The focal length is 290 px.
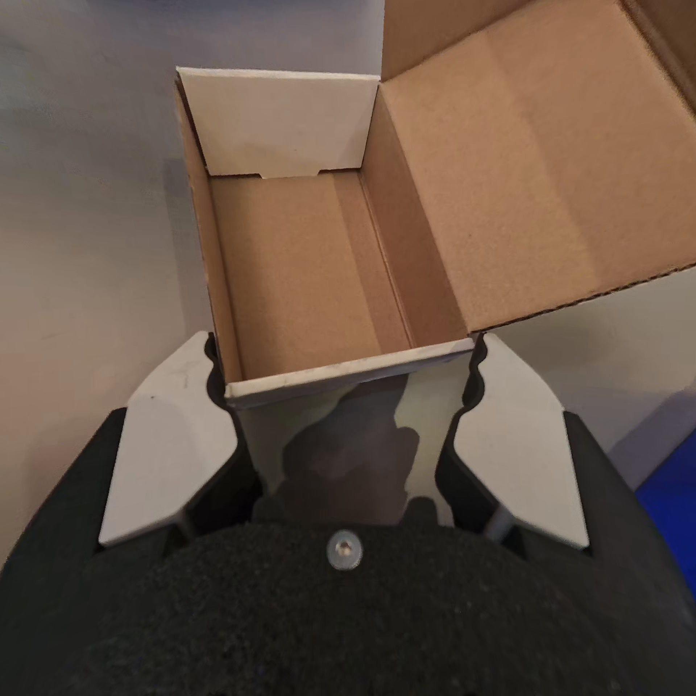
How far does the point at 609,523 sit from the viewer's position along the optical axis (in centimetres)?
5.7

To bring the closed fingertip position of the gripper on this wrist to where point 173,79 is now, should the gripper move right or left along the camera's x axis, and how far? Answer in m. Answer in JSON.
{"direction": "left", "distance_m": 0.118}

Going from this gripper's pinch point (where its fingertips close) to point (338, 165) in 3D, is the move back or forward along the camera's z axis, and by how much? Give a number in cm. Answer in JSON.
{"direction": "forward", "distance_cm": 5.1}

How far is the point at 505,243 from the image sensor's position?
0.13 m

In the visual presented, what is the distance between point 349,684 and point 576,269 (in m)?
0.14

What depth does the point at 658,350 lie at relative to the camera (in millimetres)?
223

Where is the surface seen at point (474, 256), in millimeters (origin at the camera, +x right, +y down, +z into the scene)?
(57, -41, 132)

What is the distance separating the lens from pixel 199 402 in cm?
8.4

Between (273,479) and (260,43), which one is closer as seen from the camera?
(273,479)

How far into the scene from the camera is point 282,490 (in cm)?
14.4

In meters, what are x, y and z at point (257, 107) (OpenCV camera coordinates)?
(-0.047, -0.126, 0.153)

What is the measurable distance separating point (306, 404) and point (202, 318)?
0.241 ft

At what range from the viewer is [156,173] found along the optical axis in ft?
0.58

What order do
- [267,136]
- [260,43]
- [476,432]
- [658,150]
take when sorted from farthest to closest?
[260,43] → [267,136] → [658,150] → [476,432]

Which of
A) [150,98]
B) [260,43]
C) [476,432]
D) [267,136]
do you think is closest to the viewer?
[476,432]

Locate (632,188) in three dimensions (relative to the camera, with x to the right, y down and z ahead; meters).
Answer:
(0.112, -0.063, 0.115)

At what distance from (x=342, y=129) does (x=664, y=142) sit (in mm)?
149

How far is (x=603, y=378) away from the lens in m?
0.20

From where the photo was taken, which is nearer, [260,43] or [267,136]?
[267,136]

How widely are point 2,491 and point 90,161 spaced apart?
176 mm

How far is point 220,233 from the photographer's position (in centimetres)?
17.2

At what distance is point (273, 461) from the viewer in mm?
147

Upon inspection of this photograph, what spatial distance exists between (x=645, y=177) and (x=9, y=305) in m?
0.28

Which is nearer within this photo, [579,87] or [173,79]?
[579,87]

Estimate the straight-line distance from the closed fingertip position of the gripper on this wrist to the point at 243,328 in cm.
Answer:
6.0

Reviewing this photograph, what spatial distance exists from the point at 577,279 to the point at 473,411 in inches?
3.23

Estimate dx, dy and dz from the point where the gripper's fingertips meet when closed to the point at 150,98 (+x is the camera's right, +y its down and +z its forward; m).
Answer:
(-0.128, -0.153, 0.047)
